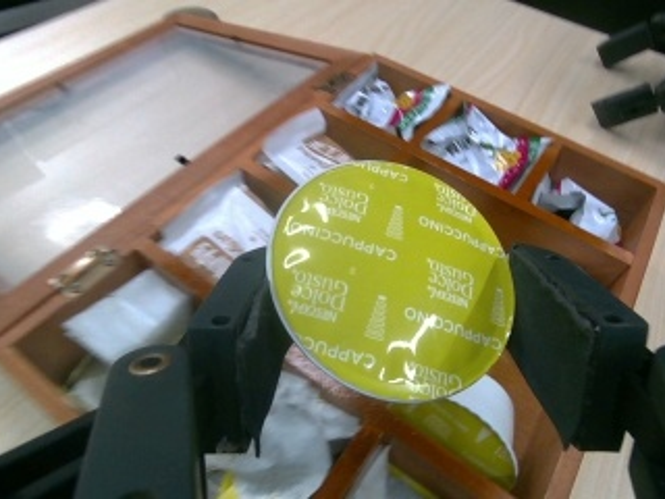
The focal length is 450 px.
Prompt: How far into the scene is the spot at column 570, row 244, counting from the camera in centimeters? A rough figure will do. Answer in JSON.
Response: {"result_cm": 21}

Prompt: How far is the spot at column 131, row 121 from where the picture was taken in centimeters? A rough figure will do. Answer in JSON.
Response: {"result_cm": 31}

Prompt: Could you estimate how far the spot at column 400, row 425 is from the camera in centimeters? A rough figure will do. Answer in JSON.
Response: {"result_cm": 15}

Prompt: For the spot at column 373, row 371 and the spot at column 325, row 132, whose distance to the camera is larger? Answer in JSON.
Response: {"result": "spot at column 325, row 132"}

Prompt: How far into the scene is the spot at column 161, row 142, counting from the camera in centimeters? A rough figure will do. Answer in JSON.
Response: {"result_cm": 30}

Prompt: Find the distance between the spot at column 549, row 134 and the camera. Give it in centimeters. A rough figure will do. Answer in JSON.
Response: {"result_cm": 25}

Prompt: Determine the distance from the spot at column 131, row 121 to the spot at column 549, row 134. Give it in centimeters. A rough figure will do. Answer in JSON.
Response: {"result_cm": 27}

